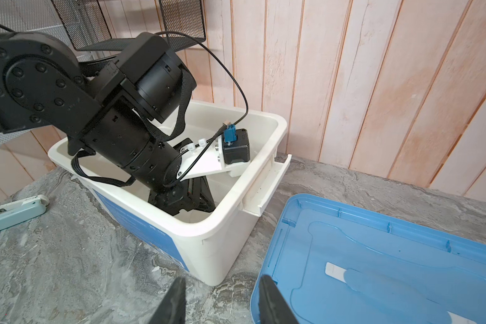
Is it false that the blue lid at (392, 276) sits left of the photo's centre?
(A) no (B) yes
B
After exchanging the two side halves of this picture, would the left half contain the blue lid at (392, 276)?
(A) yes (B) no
A
